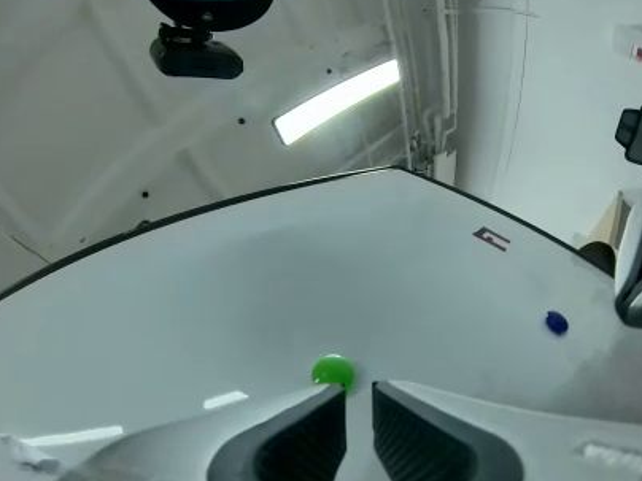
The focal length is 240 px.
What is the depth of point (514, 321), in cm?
22.1
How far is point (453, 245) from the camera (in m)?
0.328
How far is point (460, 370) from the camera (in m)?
0.177
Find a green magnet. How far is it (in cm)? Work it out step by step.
Location: (331, 372)
Edges: (314, 365), (354, 377)
Apparent span = √((354 - 314)² + (377 - 365)²) = 42 px
Physical span ≈ 3.1 cm
Distance = focal length · physical span / apparent span = 240 · 3.1 / 42 = 17.7 cm
